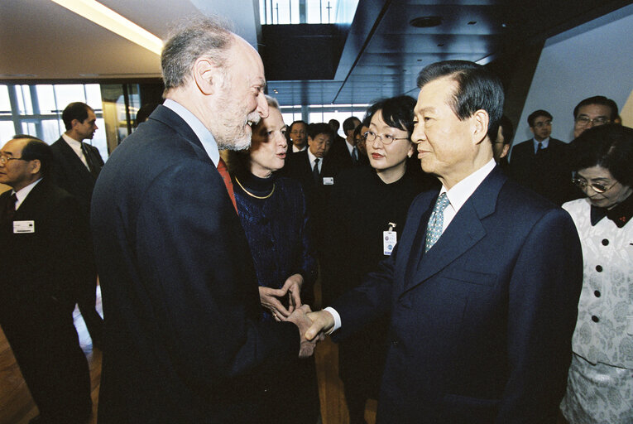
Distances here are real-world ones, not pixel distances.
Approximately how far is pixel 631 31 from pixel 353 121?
4500 millimetres

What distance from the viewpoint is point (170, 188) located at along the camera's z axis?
2.39 feet

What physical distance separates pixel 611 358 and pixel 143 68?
22.4 ft

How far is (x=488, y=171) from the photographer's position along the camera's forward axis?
110 cm

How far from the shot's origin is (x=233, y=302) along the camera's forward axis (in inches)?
31.8

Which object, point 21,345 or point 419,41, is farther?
point 419,41

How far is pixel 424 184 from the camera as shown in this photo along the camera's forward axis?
81.3 inches

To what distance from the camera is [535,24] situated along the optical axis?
18.4 ft

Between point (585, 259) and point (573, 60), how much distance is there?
6.25m

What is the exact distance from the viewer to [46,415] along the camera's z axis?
2281 mm

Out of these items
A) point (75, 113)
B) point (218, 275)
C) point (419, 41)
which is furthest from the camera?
point (419, 41)

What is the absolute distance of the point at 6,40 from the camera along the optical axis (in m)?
3.77

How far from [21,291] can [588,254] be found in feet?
10.9

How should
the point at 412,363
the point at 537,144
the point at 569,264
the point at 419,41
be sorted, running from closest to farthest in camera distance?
the point at 569,264 < the point at 412,363 < the point at 537,144 < the point at 419,41

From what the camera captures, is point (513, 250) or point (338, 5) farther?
point (338, 5)

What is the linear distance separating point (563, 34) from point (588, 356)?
6751 mm

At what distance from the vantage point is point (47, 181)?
238 cm

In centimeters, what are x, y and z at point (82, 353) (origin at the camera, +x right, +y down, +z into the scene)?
(-168, 101, 239)

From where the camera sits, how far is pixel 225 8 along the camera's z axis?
402 centimetres

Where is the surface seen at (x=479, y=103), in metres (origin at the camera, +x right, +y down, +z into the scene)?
(0.52, -0.35, 1.07)

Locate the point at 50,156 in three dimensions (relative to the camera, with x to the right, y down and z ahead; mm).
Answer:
(-1958, -404, 2451)

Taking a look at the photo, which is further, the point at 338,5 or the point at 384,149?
the point at 338,5

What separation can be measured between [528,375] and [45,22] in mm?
4656
